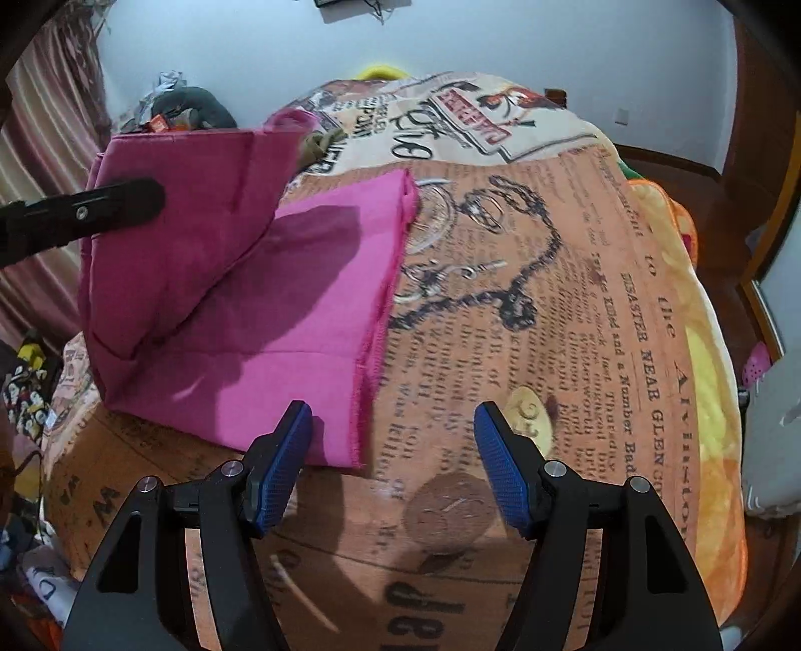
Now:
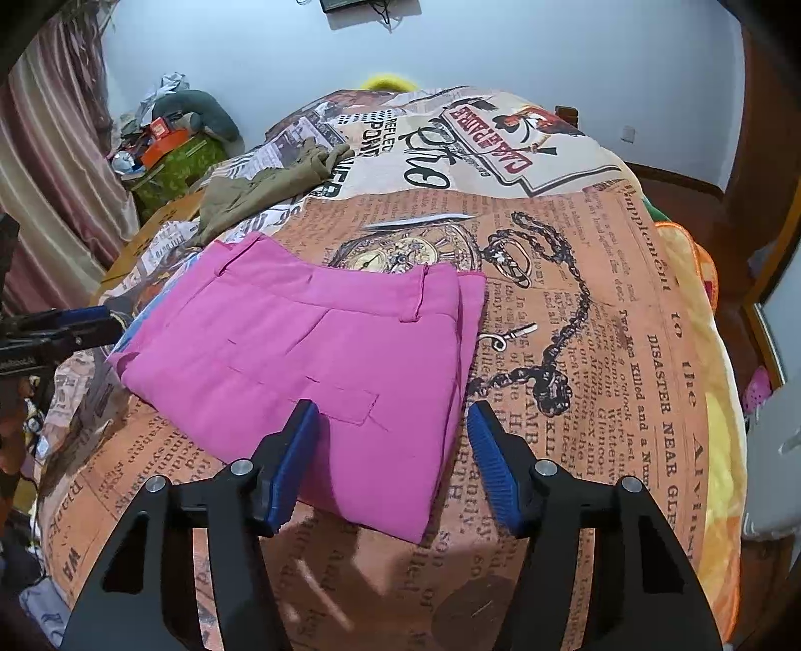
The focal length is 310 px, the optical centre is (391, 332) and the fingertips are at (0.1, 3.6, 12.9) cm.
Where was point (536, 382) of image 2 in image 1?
[503, 304]
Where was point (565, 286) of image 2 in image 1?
[537, 232]
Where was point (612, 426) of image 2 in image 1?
[585, 348]
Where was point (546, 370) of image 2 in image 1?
[513, 294]
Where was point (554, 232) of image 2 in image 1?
[529, 191]
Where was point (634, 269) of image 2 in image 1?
[606, 219]
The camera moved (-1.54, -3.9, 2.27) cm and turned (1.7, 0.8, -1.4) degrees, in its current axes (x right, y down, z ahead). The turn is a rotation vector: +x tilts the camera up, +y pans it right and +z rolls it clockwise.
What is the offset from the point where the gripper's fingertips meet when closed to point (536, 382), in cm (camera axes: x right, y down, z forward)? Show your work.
Same point in image 1: (503, 304)
Lens distortion: too large to triangulate
Depth by eye ≈ 15.7 cm
Right of the camera ≈ 8.0 cm
Down from the camera ≈ 2.8 cm
From the fingertips = (right, down, depth) − fingertips = (8.0, 2.8, 15.7) − (0.1, 3.6, 12.9) = (7.9, -0.8, 2.8) cm
Is that point where the fingertips would close? no
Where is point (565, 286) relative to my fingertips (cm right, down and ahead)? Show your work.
Same point in image 1: (537, 232)
Lens distortion: too large to triangulate
Depth by eye ≈ 21.3 cm
Right of the camera ≈ 13.6 cm
Down from the camera ≈ -3.6 cm
From the fingertips = (right, down, depth) − fingertips = (13.6, -3.6, 21.3) − (0.1, 3.6, 12.9) = (13.5, -7.2, 8.4) cm
Is that point where the fingertips would close? no
